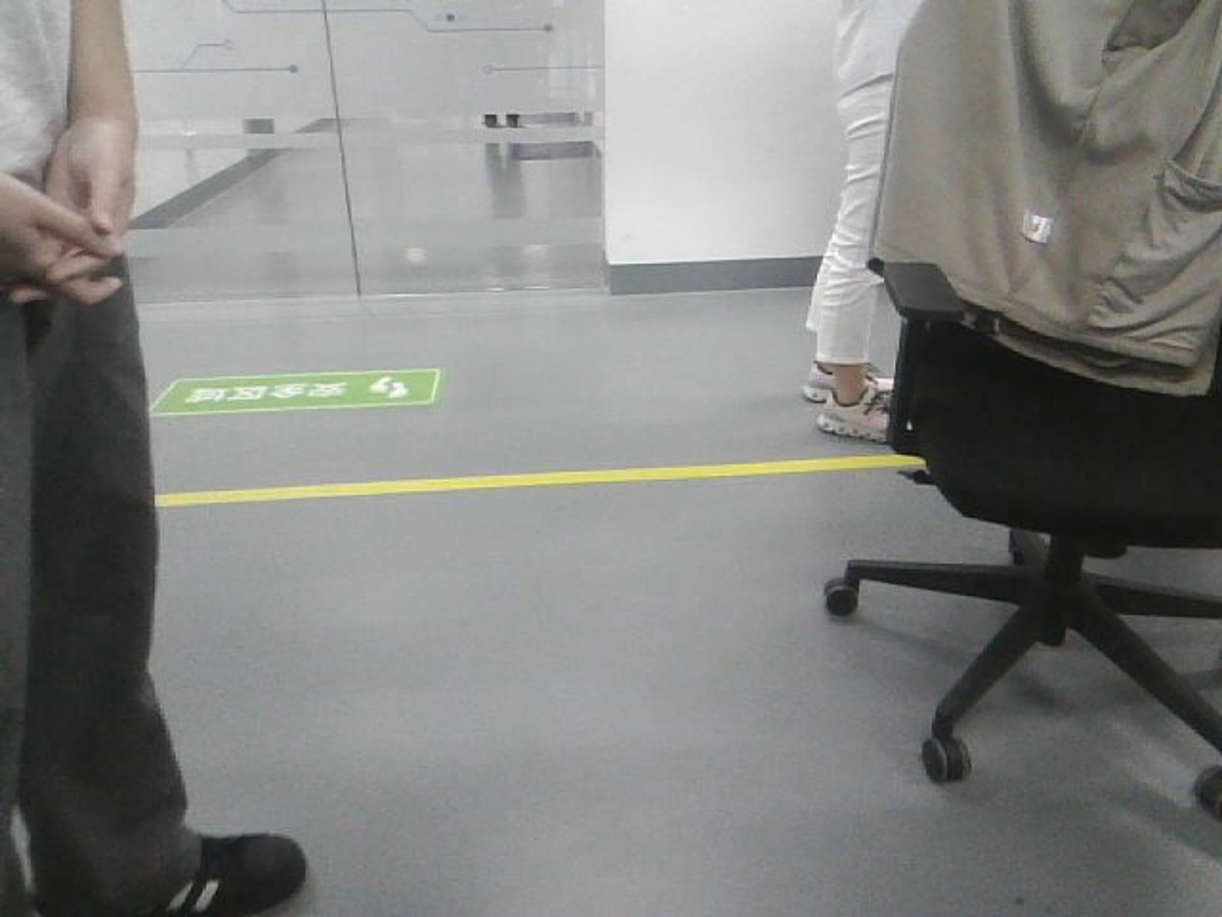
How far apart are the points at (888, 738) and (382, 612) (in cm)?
86.8
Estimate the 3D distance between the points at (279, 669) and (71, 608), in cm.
64.9
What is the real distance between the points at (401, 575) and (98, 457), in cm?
95.3
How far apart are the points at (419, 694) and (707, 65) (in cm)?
253.4
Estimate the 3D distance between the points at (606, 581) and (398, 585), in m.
0.389
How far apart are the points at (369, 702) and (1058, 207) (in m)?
1.247
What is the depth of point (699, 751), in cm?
133.0
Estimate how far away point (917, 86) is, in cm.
135.3
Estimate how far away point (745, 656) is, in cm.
151.3
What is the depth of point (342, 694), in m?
1.469
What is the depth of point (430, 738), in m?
1.383
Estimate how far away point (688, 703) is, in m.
1.437
